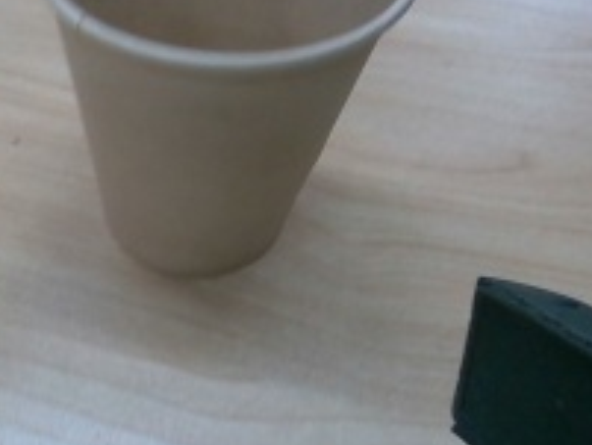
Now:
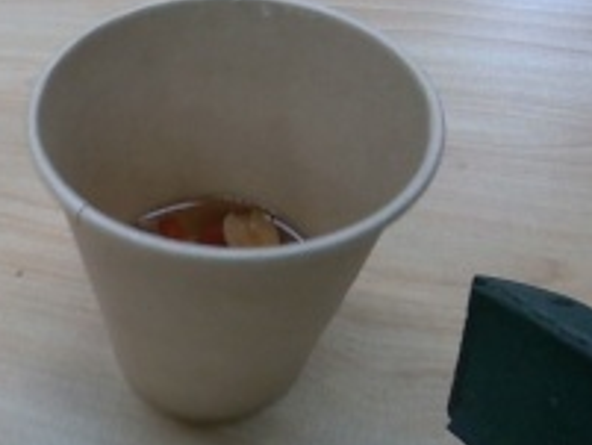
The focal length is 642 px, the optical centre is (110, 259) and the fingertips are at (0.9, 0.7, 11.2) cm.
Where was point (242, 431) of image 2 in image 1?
[220, 285]
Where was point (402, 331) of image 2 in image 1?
[375, 206]
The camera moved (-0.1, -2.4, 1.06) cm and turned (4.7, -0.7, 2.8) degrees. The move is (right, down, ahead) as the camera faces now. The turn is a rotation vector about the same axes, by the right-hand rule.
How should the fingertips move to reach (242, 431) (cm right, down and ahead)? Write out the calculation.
Same point in image 1: (220, 285)
Lens distortion: small
Without the rotation = (220, 285) rotated by (-4.7, 0.7, -2.8) degrees = (231, 332)
Parallax in y = 332 - 431 = -99 px
Pixels from centre = 332 - 259 = 73 px
Depth = (focal length · move down - pixels from centre · move ahead) / parallax = (642 · (-2.4) - 73 · 1.06) / (-99) = (-1540.8 - 77.38) / (-99) = -1618.18 / (-99) = 16.3 cm
Right of the camera = (x - centre x) · depth / focal length = (242 - 110) · 16.3 / 642 = 3.4 cm
Down from the camera = (y - centre y) · depth / focal length = (431 - 259) · 16.3 / 642 = 4.4 cm
From the fingertips = (right, down, depth) - fingertips = (3.4, 4.4, 16.3) - (0.9, 0.7, 11.2) = (2.5, 3.7, 5.1) cm
Between the fingers? no
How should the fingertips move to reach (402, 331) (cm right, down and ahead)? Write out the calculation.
Same point in image 1: (375, 206)
Lens distortion: small
Without the rotation = (375, 206) rotated by (-4.7, 0.7, -2.8) degrees = (381, 246)
Parallax in y = 246 - 331 = -85 px
Pixels from centre = 246 - 259 = -13 px
Depth = (focal length · move down - pixels from centre · move ahead) / parallax = (642 · (-2.4) - (-13) · 1.06) / (-85) = (-1540.8 - (-13.78)) / (-85) = -1527.02 / (-85) = 18.0 cm
Right of the camera = (x - centre x) · depth / focal length = (402 - 110) · 18.0 / 642 = 8.2 cm
Down from the camera = (y - centre y) · depth / focal length = (331 - 259) · 18.0 / 642 = 2.0 cm
From the fingertips = (right, down, depth) - fingertips = (8.2, 2.0, 18.0) - (0.9, 0.7, 11.2) = (7.3, 1.3, 6.8) cm
Between the fingers? no
